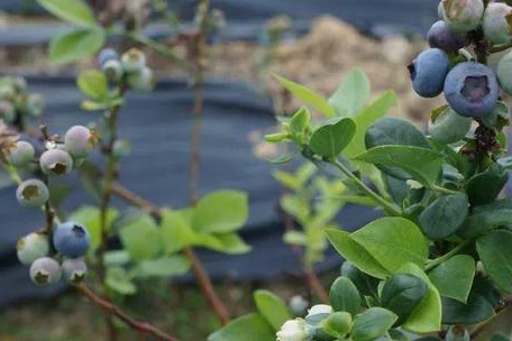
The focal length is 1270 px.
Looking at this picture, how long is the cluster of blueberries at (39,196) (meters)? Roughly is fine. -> 0.05
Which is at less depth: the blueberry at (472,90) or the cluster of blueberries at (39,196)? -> blueberry
